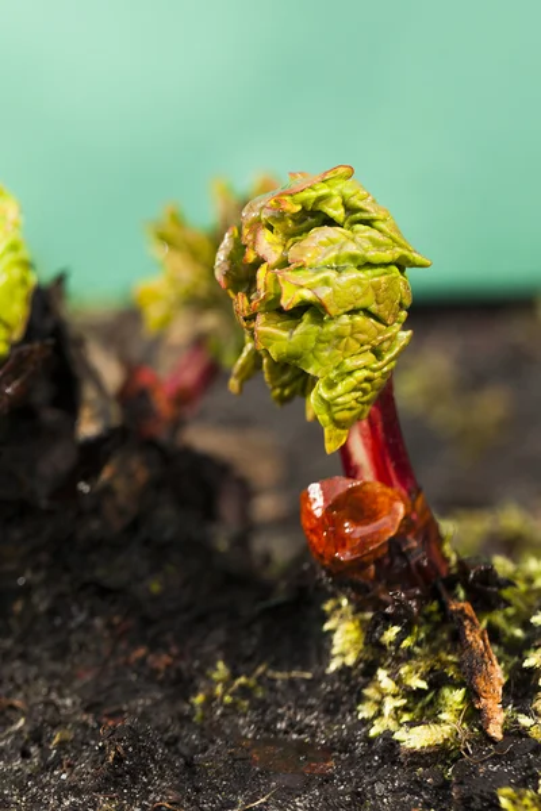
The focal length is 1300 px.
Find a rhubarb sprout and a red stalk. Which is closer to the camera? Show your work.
Rhubarb sprout: at (318, 296), depth ≈ 23.1 cm
Red stalk: at (398, 475), depth ≈ 25.8 cm
Depths: 23.1 < 25.8
Answer: rhubarb sprout
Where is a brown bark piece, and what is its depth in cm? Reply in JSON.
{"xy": [479, 667], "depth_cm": 24.7}
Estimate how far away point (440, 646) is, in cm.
25.7
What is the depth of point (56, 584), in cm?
29.3
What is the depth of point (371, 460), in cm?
25.6
